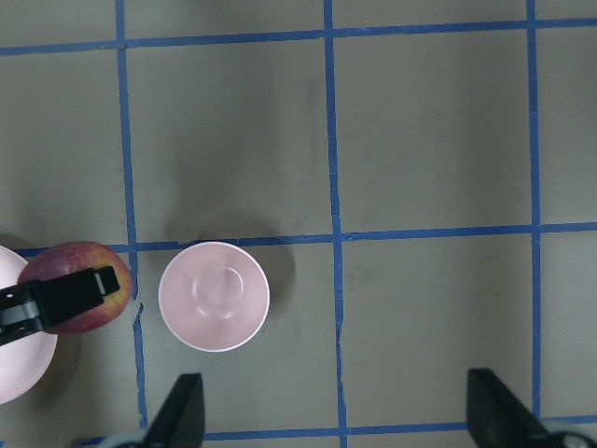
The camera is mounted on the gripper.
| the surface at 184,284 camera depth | 50 centimeters |
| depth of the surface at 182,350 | 52 centimeters |
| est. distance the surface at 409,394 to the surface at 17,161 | 54 centimeters |
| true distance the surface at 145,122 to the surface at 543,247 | 49 centimeters |
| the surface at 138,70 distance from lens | 50 centimeters |
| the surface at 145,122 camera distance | 51 centimeters |
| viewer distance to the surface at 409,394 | 52 centimeters |
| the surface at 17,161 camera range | 51 centimeters |
